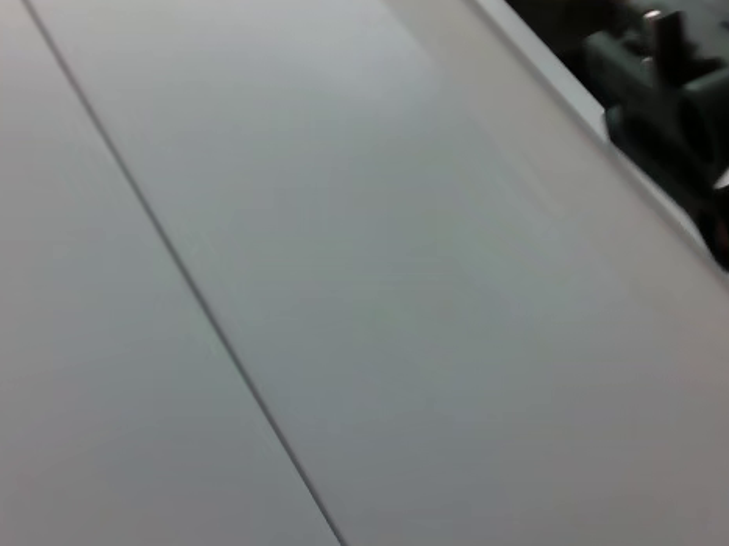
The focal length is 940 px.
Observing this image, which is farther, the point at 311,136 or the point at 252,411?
the point at 311,136

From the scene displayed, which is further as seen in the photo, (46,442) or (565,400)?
(565,400)

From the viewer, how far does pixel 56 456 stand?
19.52 inches

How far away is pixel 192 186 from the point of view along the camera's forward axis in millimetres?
693

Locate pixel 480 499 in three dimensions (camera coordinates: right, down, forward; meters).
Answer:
(0.074, 0.146, 0.606)

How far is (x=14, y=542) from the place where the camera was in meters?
0.453

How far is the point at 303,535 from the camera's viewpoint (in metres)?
0.525

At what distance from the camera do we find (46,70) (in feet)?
2.336

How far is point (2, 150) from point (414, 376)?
317 millimetres

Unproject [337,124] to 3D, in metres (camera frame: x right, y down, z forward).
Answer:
(-0.023, -0.132, 0.836)

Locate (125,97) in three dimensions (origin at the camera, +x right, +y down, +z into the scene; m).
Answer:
(-0.184, -0.135, 0.731)

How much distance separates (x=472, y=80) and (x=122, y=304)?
544 millimetres

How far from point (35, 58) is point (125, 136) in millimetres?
95

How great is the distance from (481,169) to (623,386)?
25.0 centimetres

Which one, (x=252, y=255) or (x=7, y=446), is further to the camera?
(x=252, y=255)

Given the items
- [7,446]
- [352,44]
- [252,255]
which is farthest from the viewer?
[352,44]

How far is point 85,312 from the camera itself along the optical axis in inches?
22.48

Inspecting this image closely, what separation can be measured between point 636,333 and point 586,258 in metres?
0.087

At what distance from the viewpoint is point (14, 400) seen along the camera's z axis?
0.510 m

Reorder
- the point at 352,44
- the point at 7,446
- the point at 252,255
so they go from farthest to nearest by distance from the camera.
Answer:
the point at 352,44 → the point at 252,255 → the point at 7,446

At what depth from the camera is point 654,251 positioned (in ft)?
3.029

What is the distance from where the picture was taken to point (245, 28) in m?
0.878

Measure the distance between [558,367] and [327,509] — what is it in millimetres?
263
